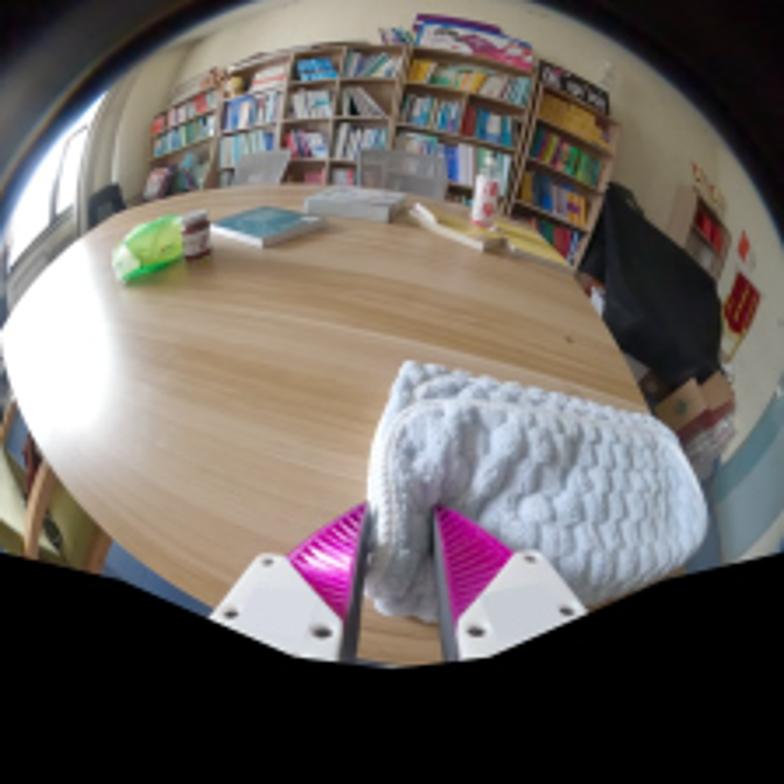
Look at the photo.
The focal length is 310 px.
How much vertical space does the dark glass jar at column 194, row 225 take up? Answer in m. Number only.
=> 0.087
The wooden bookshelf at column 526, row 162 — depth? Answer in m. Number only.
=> 1.404
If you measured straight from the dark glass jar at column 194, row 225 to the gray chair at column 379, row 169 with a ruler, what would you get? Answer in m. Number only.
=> 1.179
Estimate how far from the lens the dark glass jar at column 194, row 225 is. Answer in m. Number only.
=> 0.378
